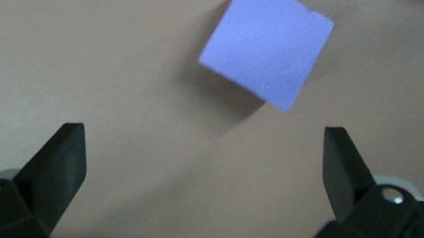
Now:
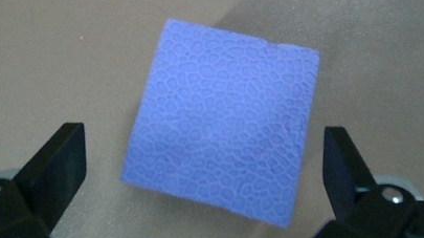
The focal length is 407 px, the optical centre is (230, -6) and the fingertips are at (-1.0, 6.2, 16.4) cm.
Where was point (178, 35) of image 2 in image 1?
out of view
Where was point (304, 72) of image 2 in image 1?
[321, 32]
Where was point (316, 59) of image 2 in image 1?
[331, 27]
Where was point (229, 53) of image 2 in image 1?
[281, 8]
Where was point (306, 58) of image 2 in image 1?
[325, 24]
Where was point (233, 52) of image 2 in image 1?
[284, 8]
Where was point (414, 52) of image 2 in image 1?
[385, 41]
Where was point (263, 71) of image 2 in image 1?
[298, 24]
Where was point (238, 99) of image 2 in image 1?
[279, 36]
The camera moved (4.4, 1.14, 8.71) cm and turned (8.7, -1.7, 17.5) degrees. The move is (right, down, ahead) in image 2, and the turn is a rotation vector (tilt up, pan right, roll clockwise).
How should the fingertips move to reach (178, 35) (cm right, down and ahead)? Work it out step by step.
Same point in image 1: out of view, so can't triangulate
Depth: about 15.1 cm
Right of the camera = (x - centre x) * depth / focal length = (178 - 230) * 15.1 / 407 = -1.9 cm
Down from the camera = (y - centre y) * depth / focal length = (35 - (-6)) * 15.1 / 407 = 1.5 cm
Offset = (right, down, depth) - fingertips = (-1.9, 1.5, 15.1) - (-1.0, 6.2, 16.4) = (-0.9, -4.7, -1.3) cm
Between the fingers? no
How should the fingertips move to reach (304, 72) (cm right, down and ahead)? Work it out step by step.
Same point in image 1: (321, 32)
Lens distortion: small
With the camera's turn undone = (321, 32) rotated by (-8.7, 1.7, -17.5) degrees = (353, 63)
Disparity in x = 353 - 304 = 49 px
Pixels from centre = 353 - 230 = 123 px
Depth = (focal length * move right - pixels from centre * move ahead) / disparity = (407 * 4.4 - 123 * 8.71) / 49 = (1790.8 - 1071.33) / 49 = 719.47 / 49 = 14.7 cm
Right of the camera = (x - centre x) * depth / focal length = (304 - 230) * 14.7 / 407 = 2.7 cm
Down from the camera = (y - centre y) * depth / focal length = (72 - (-6)) * 14.7 / 407 = 2.8 cm
Offset = (right, down, depth) - fingertips = (2.7, 2.8, 14.7) - (-1.0, 6.2, 16.4) = (3.7, -3.4, -1.7) cm
Between the fingers? no
